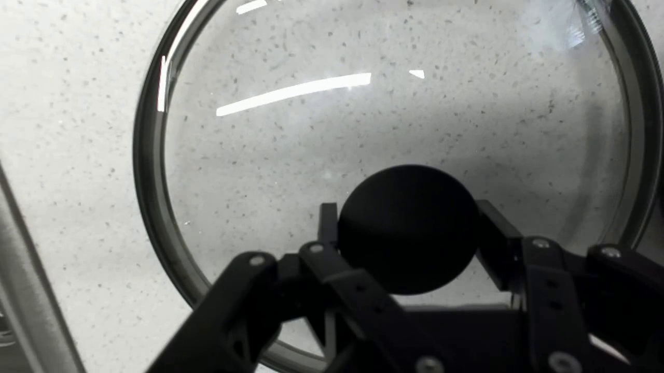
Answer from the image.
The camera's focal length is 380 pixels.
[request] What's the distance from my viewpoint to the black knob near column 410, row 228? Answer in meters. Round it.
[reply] 0.15 meters
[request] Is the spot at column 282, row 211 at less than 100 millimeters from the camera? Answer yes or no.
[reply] no
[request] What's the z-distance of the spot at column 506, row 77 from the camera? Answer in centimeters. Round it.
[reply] 22 centimeters
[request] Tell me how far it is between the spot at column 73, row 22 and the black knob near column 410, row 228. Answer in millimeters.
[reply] 223 millimeters
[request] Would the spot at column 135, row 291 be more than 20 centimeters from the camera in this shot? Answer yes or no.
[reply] yes
